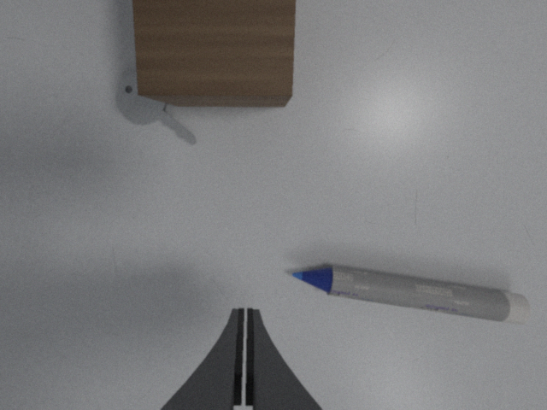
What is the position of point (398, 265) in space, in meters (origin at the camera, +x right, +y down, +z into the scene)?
(0.072, 0.035, 0.201)

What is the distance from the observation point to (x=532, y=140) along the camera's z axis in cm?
18.7

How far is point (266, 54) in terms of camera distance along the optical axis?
120 millimetres

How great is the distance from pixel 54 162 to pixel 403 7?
8.07 inches

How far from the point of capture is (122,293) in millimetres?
202

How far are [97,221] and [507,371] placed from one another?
0.266 m

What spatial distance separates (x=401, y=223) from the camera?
0.195 metres

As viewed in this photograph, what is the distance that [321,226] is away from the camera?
195mm

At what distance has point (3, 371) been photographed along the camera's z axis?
0.212 m

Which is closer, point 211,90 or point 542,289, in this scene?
point 211,90

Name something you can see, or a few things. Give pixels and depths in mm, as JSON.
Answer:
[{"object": "marker", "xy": [420, 294], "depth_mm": 187}, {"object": "key", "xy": [146, 108], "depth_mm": 175}, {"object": "block", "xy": [215, 51], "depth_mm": 120}]

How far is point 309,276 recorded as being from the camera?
189 mm

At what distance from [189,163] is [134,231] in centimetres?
5.3

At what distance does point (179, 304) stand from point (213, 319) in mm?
23

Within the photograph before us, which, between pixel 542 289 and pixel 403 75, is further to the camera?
pixel 542 289

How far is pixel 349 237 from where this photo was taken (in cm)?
19.7

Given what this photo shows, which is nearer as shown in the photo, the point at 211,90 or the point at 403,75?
the point at 211,90

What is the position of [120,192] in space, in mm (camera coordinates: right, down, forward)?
(-89, -7, 188)
